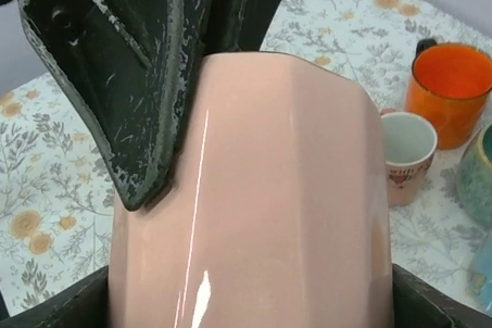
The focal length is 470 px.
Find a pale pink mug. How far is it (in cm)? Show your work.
Location: (408, 129)
Opposite edges: (408, 113), (415, 196)
Apparent span = √((415 - 408)² + (196 - 113)²) = 83 px
Real span ≈ 8.5 cm
Depth = focal length × real span / apparent span = 470 × 8.5 / 83 = 48.1 cm
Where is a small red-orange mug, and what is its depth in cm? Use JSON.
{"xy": [453, 70], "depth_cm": 53.4}
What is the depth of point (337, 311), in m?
0.10
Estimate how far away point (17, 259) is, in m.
0.55
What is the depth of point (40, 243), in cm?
56.0
